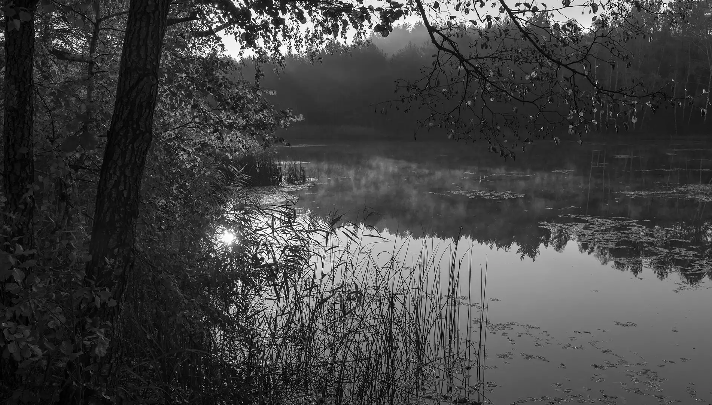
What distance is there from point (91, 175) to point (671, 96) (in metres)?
3.66

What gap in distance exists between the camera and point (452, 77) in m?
3.71

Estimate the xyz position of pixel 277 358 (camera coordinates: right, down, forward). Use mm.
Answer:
(-524, 1050, 3540)

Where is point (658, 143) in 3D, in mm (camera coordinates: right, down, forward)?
(16506, -3246, 28774)

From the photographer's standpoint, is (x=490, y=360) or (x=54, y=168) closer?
(x=54, y=168)

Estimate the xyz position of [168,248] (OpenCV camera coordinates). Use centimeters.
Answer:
(-131, 32, 369)

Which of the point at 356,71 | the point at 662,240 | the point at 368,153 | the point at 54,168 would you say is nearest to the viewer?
the point at 54,168

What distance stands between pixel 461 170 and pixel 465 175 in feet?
5.08

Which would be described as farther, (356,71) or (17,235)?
(356,71)

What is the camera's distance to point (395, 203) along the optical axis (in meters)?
12.1

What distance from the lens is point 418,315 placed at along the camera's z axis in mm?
4037

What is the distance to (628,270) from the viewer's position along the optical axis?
6.95 meters

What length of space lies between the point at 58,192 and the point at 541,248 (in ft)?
23.9

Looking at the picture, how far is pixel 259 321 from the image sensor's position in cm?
426

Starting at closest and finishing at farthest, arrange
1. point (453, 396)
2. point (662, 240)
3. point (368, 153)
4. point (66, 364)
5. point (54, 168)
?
1. point (54, 168)
2. point (66, 364)
3. point (453, 396)
4. point (662, 240)
5. point (368, 153)

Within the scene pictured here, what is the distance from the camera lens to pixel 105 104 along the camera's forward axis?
3293 mm

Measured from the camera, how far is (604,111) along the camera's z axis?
3232 mm

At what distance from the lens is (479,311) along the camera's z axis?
5330 mm

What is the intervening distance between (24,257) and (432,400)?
105 inches

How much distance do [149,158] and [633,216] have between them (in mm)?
9604

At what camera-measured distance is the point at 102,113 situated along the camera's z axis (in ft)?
9.77

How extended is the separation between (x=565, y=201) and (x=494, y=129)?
31.2ft

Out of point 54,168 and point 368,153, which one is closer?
point 54,168
